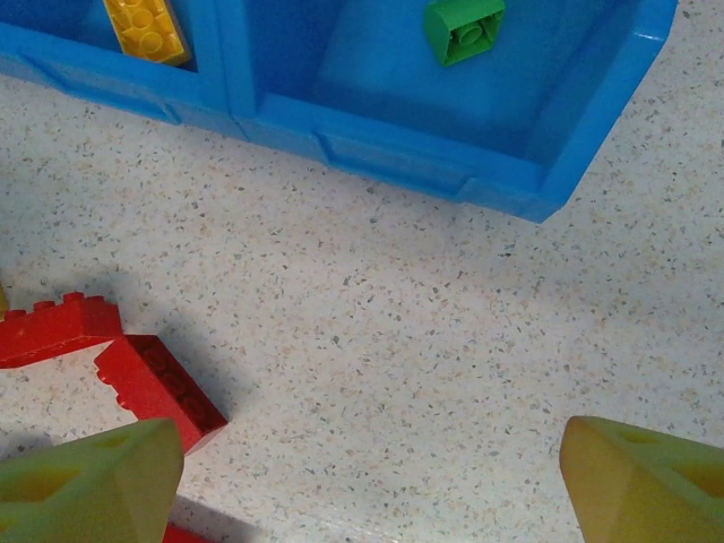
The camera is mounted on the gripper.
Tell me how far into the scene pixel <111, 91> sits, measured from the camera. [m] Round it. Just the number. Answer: 0.22
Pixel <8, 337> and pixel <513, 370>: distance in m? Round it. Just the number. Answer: 0.25
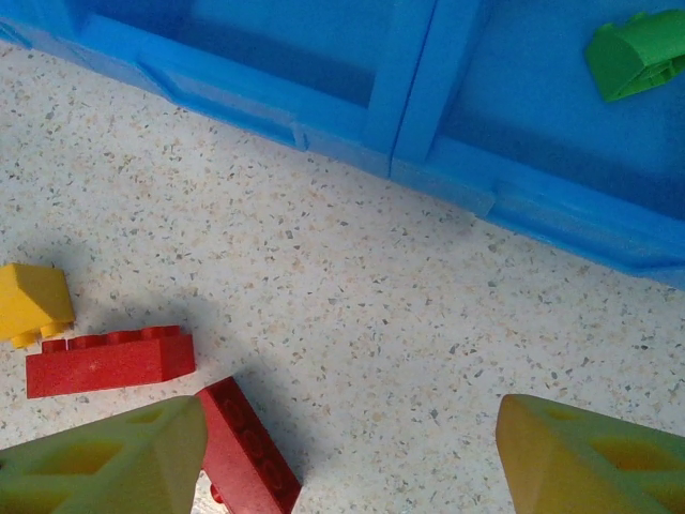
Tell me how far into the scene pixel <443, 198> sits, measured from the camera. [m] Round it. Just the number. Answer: 0.18
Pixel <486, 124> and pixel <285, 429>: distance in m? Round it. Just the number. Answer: 0.18
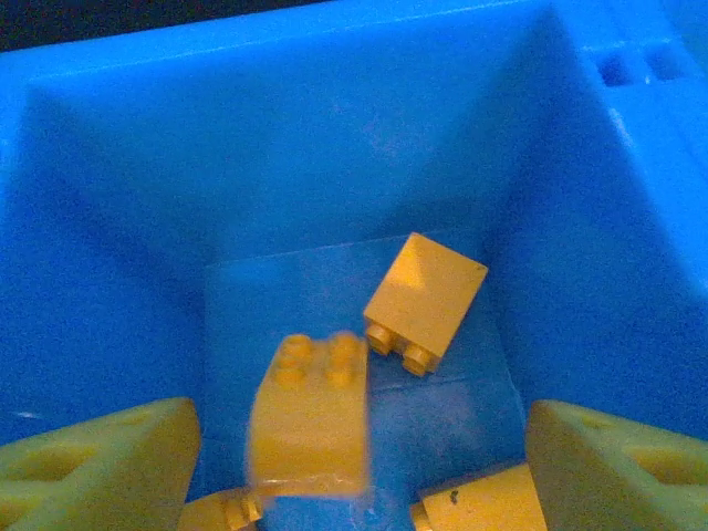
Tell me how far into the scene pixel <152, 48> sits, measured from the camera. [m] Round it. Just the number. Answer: 0.10
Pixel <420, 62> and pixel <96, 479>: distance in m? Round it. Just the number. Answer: 0.11
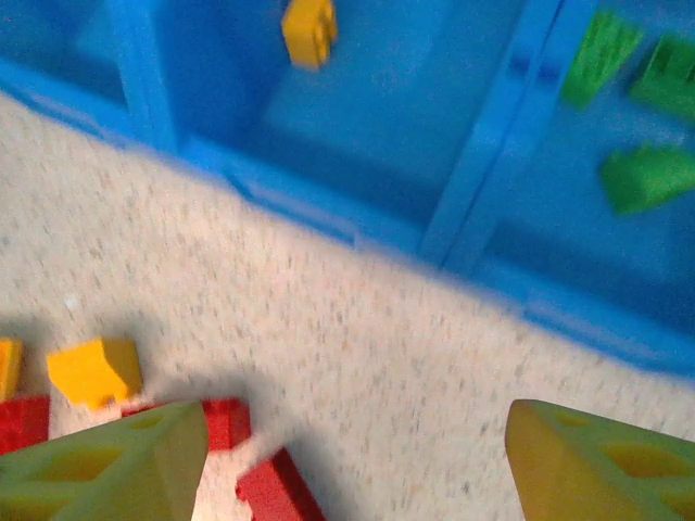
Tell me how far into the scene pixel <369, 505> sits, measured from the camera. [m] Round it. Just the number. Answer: 0.22
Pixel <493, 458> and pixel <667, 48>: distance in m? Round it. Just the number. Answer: 0.25
